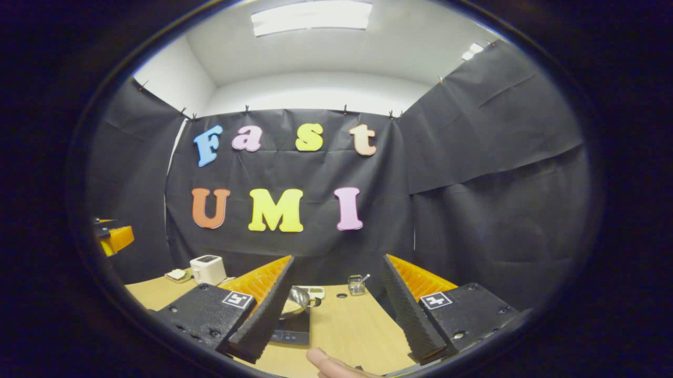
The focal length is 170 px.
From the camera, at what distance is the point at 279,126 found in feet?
3.91

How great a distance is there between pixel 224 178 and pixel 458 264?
5.046 feet

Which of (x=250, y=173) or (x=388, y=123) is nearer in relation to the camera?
(x=250, y=173)

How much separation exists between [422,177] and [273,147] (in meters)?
1.04

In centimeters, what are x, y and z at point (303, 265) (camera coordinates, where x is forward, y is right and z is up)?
(94.5, -21.1, -51.2)

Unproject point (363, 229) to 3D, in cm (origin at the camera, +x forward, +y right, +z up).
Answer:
(104.7, 16.0, -26.8)

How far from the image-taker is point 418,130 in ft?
3.32

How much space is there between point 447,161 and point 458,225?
0.38 meters

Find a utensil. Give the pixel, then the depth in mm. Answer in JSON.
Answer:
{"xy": [356, 284], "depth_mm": 727}

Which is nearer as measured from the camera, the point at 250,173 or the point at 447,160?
the point at 447,160

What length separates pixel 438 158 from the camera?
0.82 metres

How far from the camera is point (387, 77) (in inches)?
82.50

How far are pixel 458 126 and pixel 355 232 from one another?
93.6 centimetres

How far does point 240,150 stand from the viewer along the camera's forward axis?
1084 millimetres

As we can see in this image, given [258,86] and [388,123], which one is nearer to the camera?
[388,123]

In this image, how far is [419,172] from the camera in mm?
992

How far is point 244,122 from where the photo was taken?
115.9 cm

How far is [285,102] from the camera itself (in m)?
1.29
